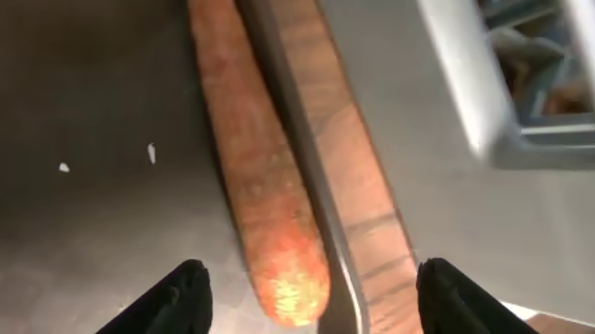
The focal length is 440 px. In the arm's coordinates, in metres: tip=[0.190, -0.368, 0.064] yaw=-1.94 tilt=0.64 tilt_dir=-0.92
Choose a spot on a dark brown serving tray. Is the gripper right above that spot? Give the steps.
Dark brown serving tray: pixel (39, 88)
Going straight down, the gripper lands at: (254, 244)
Error right in the image ≈ -0.067 m
Error up in the image ≈ 0.049 m
Image right, in the arm's axes = (cos(yaw), sin(yaw)) = (cos(-1.94), sin(-1.94)) = (-0.361, -0.933)
Image up, in the arm's axes = (-sin(yaw), cos(yaw)) = (0.933, -0.361)
Move = error right × image right + error up × image up = -0.067 × (-0.361, -0.933) + 0.049 × (0.933, -0.361) = (0.070, 0.045) m
Target = tip + move = (0.190, -0.368) + (0.070, 0.045) = (0.260, -0.323) m
Distance to move = √(0.070² + 0.045²) = 0.083 m
Lined up (within 0.02 m)? 0.083 ≥ 0.02, so no
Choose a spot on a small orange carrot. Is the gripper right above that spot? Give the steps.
Small orange carrot: pixel (261, 195)
Going straight down, the gripper lands at: (254, 244)
Error right in the image ≈ 0.001 m
Error up in the image ≈ 0.016 m
Image right, in the arm's axes = (cos(yaw), sin(yaw)) = (cos(-1.94), sin(-1.94)) = (-0.361, -0.933)
Image up, in the arm's axes = (-sin(yaw), cos(yaw)) = (0.933, -0.361)
Move = error right × image right + error up × image up = 0.001 × (-0.361, -0.933) + 0.016 × (0.933, -0.361) = (0.015, -0.007) m
Target = tip + move = (0.190, -0.368) + (0.015, -0.007) = (0.205, -0.375) m
Distance to move = √(0.015² + (-0.007)²) = 0.017 m
Lined up (within 0.02 m)? 0.017 < 0.02, so yes
